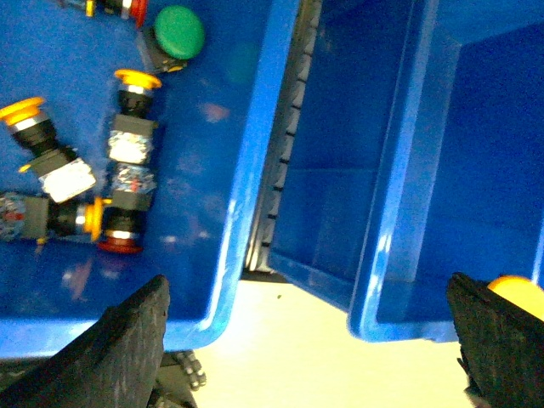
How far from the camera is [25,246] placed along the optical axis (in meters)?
0.252

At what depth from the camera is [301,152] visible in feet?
1.300

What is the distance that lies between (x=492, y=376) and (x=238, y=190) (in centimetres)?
14.3

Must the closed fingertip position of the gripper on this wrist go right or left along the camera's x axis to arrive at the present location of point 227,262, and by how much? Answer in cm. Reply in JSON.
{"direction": "left", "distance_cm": 3.4}

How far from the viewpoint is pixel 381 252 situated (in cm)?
26.0

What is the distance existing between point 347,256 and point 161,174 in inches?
7.04

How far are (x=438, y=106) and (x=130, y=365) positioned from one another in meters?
0.579

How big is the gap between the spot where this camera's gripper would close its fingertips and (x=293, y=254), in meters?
0.270

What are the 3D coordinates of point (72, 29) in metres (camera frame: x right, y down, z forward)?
(-0.163, -0.147, 0.275)

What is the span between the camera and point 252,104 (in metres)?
0.194

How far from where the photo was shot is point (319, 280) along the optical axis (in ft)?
1.059

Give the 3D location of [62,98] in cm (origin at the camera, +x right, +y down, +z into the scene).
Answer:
(-16.9, -9.0, 27.2)

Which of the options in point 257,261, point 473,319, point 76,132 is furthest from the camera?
point 257,261

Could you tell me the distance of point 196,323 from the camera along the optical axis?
0.185 m

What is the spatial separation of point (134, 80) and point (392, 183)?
8.67 inches

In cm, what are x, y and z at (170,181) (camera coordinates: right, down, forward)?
(-8.3, -2.3, 27.8)

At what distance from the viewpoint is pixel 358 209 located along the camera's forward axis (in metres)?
0.294

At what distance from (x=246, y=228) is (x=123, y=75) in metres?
0.176

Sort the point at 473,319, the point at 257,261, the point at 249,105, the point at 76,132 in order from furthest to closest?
1. the point at 257,261
2. the point at 76,132
3. the point at 249,105
4. the point at 473,319

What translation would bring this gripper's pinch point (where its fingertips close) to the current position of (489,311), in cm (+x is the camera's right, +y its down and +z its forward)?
(4.5, 0.4, -1.9)

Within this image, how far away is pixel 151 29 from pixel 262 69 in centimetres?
13.0

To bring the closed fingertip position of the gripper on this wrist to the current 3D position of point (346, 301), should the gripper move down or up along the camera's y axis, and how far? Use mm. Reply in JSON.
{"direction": "down", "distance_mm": 57}

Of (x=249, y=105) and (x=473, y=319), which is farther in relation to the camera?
(x=249, y=105)

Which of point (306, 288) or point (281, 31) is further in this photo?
point (306, 288)

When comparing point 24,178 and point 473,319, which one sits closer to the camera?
point 473,319

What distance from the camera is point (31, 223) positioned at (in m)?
0.249

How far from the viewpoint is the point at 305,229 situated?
36.0cm
